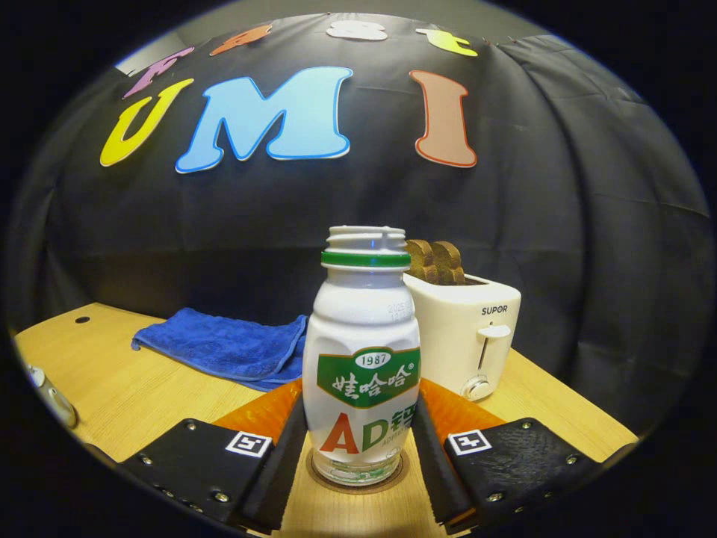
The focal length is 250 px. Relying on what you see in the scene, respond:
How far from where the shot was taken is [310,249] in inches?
15.48

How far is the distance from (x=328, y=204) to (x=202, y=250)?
9.95 inches

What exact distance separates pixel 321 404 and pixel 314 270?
325 millimetres

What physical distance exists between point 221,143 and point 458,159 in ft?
1.502

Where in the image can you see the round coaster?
(356, 484)

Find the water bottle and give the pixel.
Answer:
(362, 359)

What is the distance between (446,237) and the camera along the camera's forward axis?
1.401 feet

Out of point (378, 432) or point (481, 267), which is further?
point (481, 267)

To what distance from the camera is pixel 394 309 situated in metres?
0.089

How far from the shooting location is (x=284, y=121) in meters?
0.338

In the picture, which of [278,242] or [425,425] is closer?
[425,425]

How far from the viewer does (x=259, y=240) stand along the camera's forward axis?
1.245 ft

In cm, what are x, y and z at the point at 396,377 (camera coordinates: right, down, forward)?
(1.6, 5.0, 8.7)

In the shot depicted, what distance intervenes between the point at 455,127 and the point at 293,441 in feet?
1.891

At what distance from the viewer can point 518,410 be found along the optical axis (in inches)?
7.54

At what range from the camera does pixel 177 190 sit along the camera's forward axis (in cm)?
33.6

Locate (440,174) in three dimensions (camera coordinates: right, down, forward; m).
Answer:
(0.155, -0.205, 0.403)

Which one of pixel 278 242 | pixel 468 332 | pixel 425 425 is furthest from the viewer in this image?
pixel 278 242

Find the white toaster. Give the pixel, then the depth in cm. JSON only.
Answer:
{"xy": [468, 329], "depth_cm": 19.1}

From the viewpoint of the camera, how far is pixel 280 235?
0.382 m
